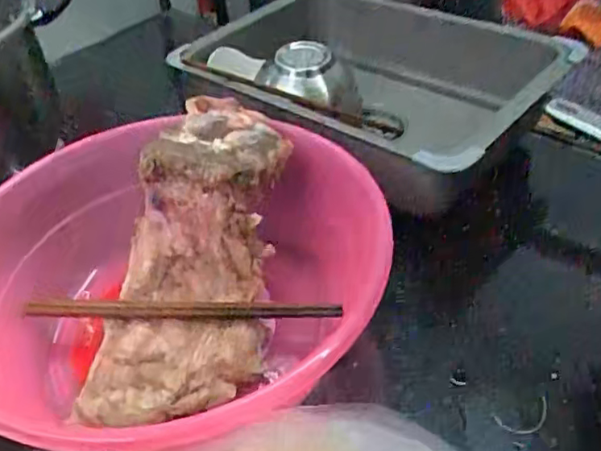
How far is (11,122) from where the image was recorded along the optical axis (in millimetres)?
768

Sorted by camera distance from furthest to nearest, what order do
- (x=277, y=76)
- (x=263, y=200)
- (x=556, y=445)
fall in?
(x=277, y=76), (x=263, y=200), (x=556, y=445)

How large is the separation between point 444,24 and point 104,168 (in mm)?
389

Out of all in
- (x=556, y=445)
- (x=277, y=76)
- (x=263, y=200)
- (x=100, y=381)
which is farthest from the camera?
(x=277, y=76)

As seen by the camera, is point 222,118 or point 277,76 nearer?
point 222,118

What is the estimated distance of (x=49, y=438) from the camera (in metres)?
0.326

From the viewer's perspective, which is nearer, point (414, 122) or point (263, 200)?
point (263, 200)

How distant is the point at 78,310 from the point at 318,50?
1.172 feet

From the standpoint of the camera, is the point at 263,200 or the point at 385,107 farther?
the point at 385,107

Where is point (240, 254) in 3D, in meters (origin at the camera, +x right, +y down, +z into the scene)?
(-0.048, 0.024, 0.499)

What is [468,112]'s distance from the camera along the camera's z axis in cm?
72.4

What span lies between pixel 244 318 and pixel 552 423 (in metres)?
0.227

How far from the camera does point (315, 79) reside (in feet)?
2.100

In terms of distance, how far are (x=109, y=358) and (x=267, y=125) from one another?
0.733ft

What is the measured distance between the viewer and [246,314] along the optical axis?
1.570 ft

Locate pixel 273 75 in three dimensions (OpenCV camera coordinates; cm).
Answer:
(-2.9, -16.4, 67.8)

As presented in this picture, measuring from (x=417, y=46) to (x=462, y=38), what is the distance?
1.90 inches

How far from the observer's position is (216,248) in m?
0.498

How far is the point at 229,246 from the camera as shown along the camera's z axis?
1.634 feet

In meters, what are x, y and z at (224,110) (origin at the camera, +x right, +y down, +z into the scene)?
(-0.064, -0.096, 0.522)

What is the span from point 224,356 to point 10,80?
465mm

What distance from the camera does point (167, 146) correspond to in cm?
48.0

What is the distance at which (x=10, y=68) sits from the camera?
70.2 centimetres
